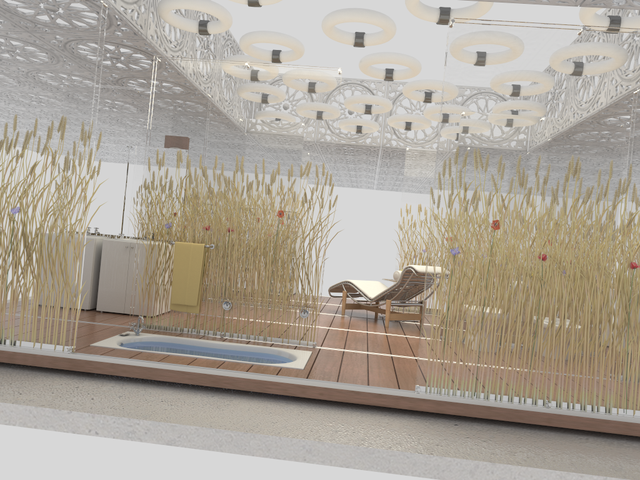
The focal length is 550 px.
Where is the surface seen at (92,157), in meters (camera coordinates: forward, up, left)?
(4.11, 0.61, 1.68)

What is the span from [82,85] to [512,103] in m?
3.06

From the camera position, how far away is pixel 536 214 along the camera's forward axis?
3.77 meters

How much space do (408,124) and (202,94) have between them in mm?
4788

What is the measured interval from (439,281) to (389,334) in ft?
8.82

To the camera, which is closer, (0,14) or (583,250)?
(583,250)

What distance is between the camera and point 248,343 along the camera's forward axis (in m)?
5.06

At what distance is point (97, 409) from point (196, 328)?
1862 millimetres

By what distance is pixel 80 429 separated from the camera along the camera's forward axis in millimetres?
3312

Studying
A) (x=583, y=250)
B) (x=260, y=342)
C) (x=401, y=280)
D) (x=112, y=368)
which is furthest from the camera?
(x=401, y=280)

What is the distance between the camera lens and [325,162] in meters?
5.15

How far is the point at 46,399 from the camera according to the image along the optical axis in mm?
3484

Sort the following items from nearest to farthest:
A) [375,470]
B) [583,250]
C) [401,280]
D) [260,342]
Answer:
[375,470], [583,250], [260,342], [401,280]

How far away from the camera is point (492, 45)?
12.5 feet

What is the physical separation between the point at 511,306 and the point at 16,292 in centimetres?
354

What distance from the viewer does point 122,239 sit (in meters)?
6.07

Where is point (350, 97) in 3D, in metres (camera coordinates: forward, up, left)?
(7.90, 2.04, -0.44)

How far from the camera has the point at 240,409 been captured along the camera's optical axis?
143 inches

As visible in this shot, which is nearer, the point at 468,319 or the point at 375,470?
the point at 375,470

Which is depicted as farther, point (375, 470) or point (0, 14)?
point (0, 14)

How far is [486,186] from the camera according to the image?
380 centimetres

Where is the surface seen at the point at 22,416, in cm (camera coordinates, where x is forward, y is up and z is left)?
(334, -106, 180)

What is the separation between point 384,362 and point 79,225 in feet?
8.77
